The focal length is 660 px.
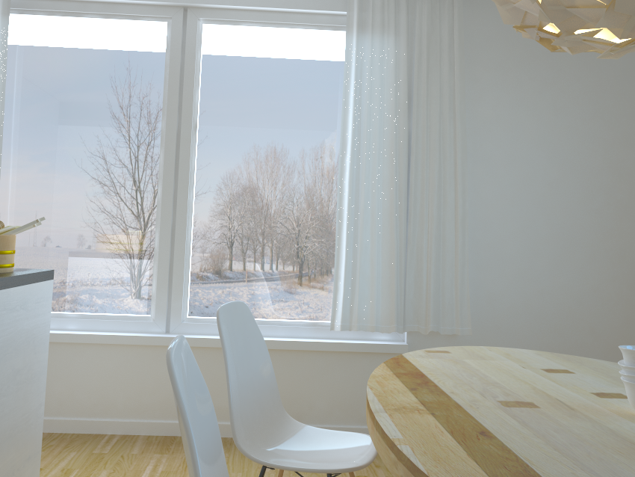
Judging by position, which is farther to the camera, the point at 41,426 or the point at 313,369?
the point at 313,369

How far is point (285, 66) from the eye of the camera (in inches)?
153

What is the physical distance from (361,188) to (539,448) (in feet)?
8.22

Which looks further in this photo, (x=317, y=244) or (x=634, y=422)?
(x=317, y=244)

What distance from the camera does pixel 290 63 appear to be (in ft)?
12.8

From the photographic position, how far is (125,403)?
3.74m

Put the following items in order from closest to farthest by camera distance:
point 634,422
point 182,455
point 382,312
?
1. point 634,422
2. point 182,455
3. point 382,312

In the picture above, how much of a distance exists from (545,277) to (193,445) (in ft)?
10.2

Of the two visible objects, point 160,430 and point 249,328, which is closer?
point 249,328

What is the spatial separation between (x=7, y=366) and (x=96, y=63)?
2134mm

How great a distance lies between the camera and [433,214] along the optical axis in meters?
3.77

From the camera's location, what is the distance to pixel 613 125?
3.95 meters

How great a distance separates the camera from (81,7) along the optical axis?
12.4ft

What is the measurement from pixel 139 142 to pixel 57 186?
533mm

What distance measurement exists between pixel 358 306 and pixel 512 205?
3.57 feet

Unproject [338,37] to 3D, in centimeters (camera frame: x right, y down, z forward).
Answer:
(13, -122, 392)

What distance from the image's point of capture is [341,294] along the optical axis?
375 centimetres

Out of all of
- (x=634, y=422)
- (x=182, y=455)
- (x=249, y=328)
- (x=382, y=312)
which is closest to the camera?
(x=634, y=422)

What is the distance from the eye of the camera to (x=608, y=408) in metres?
1.72

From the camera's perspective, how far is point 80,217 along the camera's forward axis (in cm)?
380

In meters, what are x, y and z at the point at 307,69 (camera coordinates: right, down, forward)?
(-0.06, -1.02, 3.90)

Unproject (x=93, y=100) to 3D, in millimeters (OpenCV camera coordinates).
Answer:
(-1324, -810, 3805)

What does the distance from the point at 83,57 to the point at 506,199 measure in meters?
2.63
